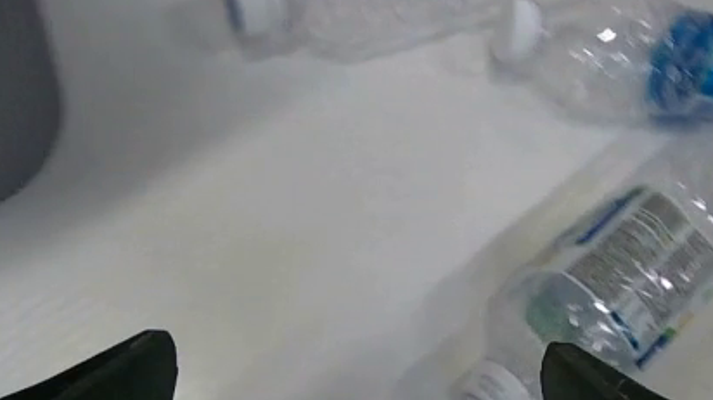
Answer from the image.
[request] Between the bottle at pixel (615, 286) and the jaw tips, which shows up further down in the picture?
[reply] the jaw tips
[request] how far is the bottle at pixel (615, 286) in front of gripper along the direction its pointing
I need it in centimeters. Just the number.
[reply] 10.0
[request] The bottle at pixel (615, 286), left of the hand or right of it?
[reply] right
